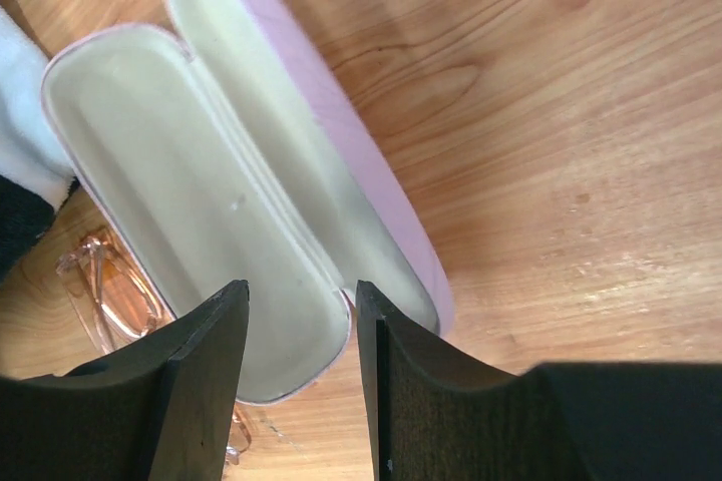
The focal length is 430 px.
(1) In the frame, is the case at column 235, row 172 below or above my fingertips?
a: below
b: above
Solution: b
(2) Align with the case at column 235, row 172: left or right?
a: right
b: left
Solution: b
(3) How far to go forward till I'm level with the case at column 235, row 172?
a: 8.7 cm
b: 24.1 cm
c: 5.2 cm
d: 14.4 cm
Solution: c
